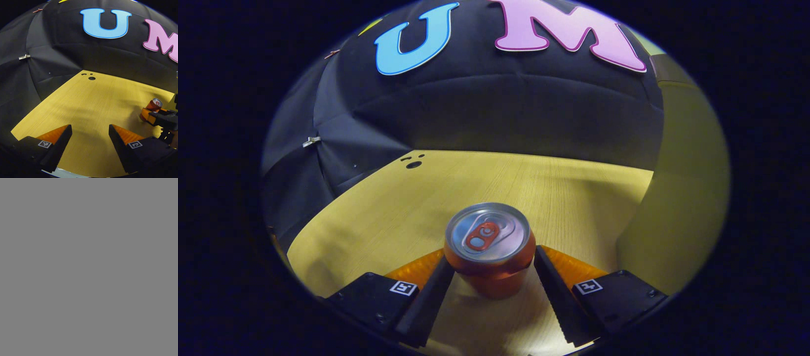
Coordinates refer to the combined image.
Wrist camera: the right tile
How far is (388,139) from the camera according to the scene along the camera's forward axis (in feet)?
1.73

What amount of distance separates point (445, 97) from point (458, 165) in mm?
222

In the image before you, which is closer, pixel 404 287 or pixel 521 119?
pixel 404 287

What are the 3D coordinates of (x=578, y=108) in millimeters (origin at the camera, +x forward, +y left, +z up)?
(290, -194, 198)

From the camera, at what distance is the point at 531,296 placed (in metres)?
0.13

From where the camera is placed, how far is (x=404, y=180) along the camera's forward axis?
0.38 meters

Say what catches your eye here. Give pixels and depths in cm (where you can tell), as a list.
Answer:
- tabletop (553,183): 33.8 cm
- pop can (490,247): 8.8 cm
- garbage bin (677,197)

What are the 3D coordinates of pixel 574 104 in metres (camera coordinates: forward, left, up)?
(0.285, -0.182, 0.205)

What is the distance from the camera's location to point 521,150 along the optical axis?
45.8 centimetres

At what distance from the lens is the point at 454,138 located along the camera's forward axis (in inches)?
19.14

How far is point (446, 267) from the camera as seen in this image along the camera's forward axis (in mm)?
108

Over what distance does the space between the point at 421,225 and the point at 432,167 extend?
25.3cm

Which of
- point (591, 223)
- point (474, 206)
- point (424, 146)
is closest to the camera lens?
point (474, 206)

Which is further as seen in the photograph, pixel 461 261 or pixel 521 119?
pixel 521 119

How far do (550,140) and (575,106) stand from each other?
133mm

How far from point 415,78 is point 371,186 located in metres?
0.38

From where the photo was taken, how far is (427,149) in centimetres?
57.0

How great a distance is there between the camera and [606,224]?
0.712 feet
